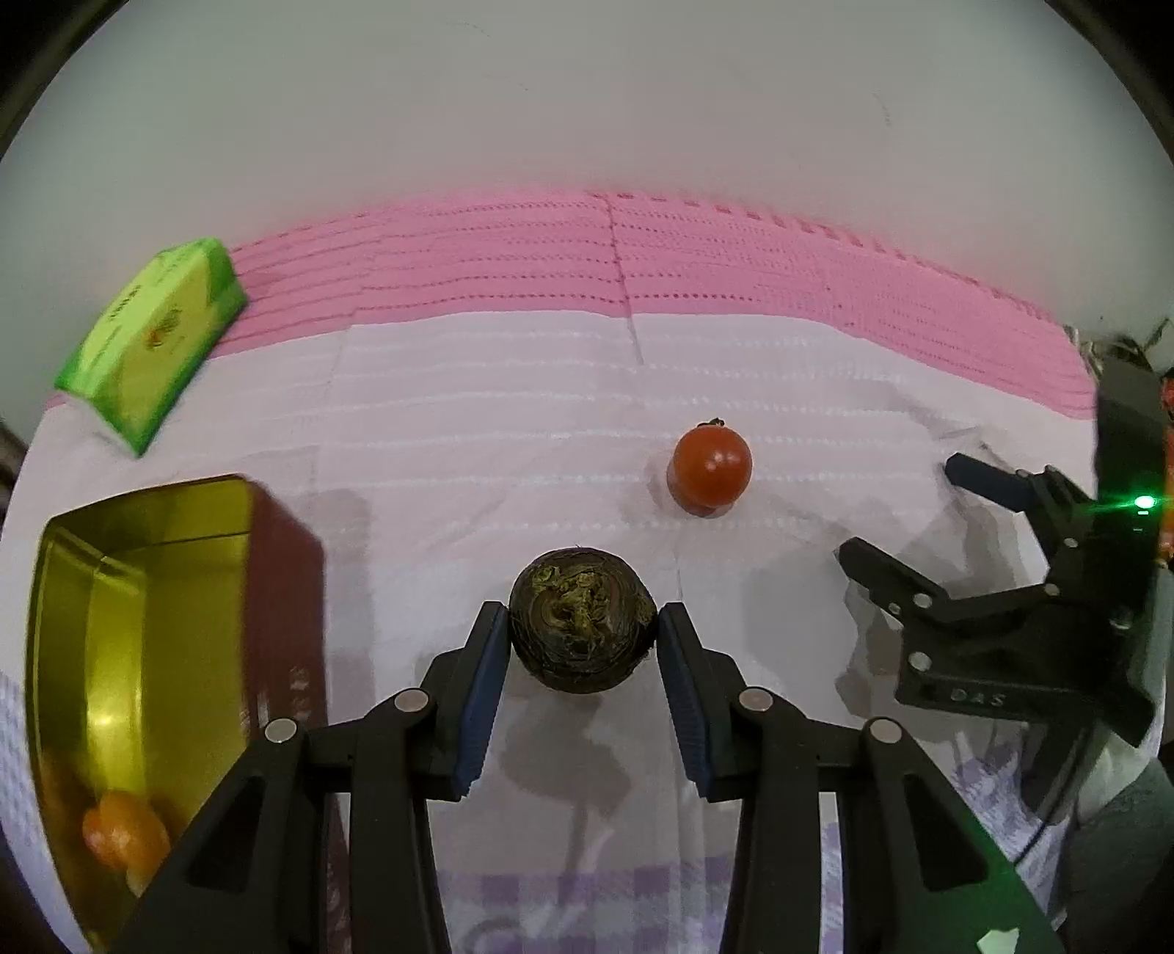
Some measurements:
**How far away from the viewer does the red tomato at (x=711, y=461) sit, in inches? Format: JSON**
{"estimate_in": 6.4}

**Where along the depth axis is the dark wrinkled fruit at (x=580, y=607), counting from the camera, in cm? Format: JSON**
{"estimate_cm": 10.8}

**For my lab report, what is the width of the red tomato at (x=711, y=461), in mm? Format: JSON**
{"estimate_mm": 35}

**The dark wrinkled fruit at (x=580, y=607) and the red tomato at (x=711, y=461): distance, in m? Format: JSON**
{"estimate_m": 0.082}

